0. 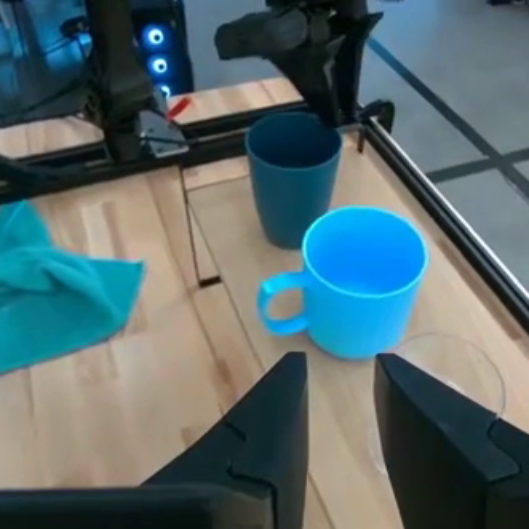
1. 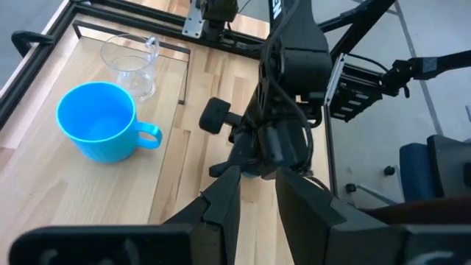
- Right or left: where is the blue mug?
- left
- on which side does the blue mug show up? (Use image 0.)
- right
